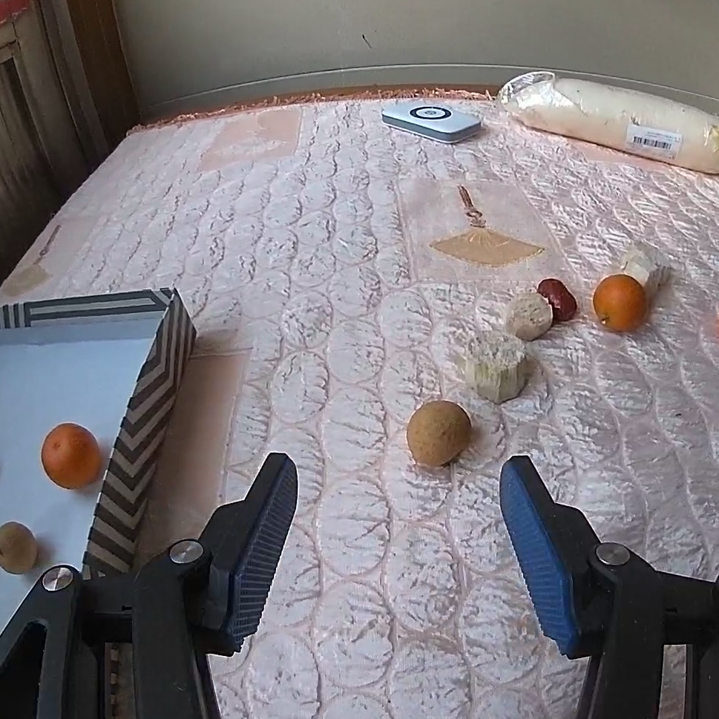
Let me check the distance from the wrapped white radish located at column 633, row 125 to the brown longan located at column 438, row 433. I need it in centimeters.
roughly 38.4 cm
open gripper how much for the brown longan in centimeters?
Looks like 2.9 cm.
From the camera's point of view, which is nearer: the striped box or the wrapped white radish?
The striped box.
